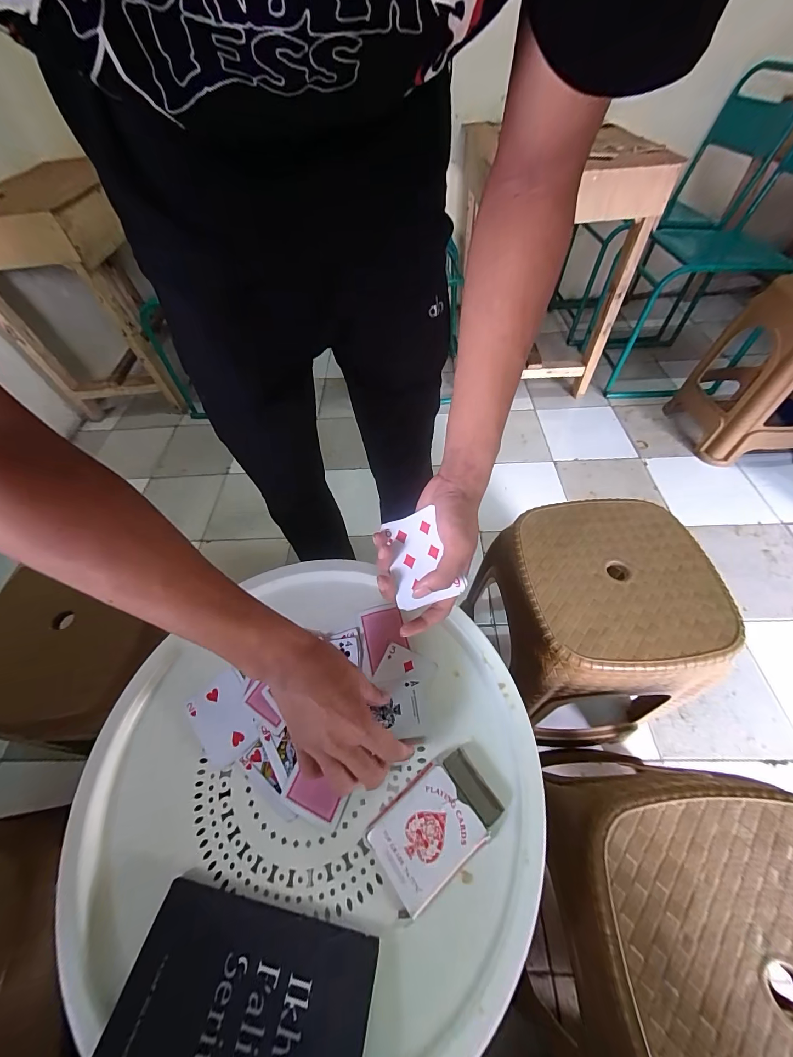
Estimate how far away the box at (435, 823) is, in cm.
32.9
